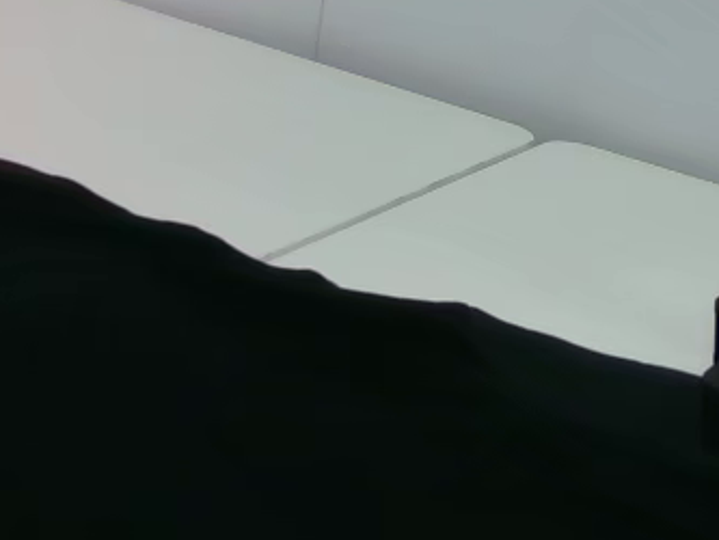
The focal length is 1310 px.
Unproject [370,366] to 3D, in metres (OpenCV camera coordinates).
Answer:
(0.005, 0.040, 0.547)

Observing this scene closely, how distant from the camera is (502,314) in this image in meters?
0.64

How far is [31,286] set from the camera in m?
0.57

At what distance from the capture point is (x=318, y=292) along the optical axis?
60.5 cm

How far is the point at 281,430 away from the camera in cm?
49.5

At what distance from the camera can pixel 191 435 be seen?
1.593 ft

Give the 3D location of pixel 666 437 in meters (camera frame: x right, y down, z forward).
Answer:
(0.123, 0.067, 0.528)

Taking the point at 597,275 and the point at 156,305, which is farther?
the point at 597,275

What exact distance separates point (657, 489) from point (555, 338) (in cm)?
13.2

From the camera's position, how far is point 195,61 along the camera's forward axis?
3.184 ft

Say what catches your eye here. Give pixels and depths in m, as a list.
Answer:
- shirt (197,482): 0.457 m

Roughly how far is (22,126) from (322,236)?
0.20m

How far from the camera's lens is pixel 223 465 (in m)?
0.47

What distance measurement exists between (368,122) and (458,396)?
0.39 m

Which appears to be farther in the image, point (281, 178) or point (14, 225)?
point (281, 178)

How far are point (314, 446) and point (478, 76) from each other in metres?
0.54

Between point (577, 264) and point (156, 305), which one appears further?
point (577, 264)

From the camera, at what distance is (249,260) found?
63.2cm
